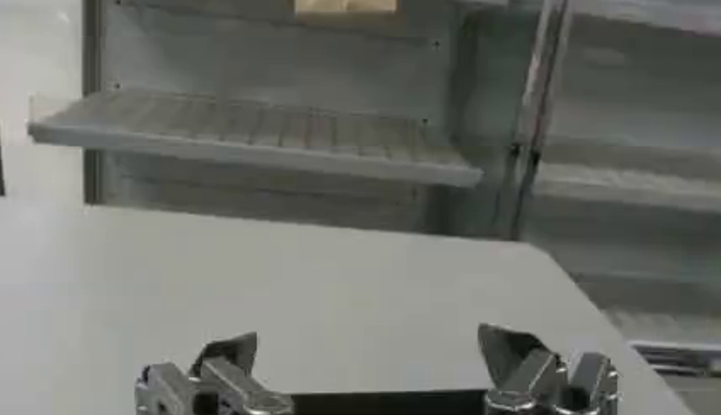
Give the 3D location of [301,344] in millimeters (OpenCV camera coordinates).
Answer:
(-43, 99, 407)

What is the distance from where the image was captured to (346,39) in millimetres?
1412

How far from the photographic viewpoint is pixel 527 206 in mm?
1092

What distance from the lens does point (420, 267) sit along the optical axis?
551 millimetres

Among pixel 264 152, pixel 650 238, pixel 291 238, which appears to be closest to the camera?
pixel 291 238

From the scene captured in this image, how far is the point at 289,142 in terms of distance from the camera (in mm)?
1178

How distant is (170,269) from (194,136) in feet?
2.279

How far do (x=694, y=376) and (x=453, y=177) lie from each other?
2.457ft

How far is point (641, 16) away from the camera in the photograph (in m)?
1.058

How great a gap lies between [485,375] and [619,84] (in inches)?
52.35

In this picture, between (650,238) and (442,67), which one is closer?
(442,67)

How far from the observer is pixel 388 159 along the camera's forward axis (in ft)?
3.815

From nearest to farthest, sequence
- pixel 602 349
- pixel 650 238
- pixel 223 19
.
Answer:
1. pixel 602 349
2. pixel 223 19
3. pixel 650 238

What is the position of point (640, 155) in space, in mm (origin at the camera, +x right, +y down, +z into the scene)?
(747, -138, 1507)

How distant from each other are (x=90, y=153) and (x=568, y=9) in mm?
1154

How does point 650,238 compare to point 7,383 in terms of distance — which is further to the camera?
point 650,238

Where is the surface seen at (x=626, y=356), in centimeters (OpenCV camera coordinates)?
(21.2, 11.9, 44.4)

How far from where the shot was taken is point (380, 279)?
20.33 inches

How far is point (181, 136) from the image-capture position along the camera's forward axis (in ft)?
3.669

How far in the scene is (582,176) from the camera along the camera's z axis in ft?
4.071

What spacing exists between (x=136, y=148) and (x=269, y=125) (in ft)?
1.012

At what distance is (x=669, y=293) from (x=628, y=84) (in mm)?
594
